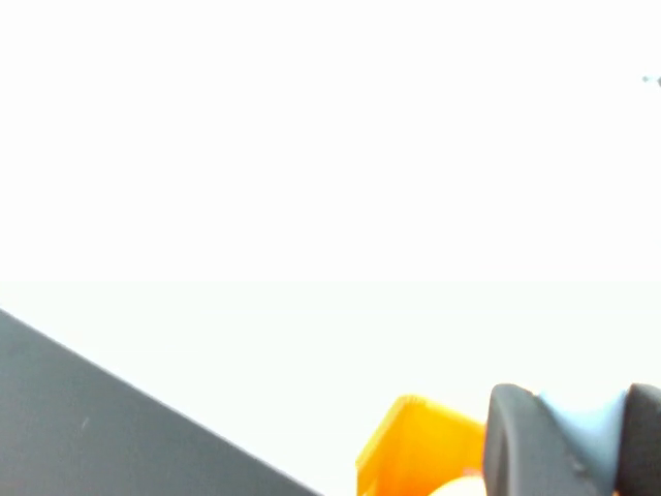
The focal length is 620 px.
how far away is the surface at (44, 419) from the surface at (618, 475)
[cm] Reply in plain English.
Roughly 39.4 centimetres.
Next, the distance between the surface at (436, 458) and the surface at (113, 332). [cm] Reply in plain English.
Straight line: 26.5 centimetres.
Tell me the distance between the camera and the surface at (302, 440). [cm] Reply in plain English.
Estimated at 40.2 centimetres.
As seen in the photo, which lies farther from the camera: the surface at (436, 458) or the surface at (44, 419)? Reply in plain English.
The surface at (44, 419), it's more distant.
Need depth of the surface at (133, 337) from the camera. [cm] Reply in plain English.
Depth: 44.8 centimetres.
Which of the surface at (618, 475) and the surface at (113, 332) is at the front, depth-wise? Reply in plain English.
Looks like the surface at (618, 475).
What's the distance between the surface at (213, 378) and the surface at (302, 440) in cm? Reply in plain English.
Estimated: 7.3 centimetres.
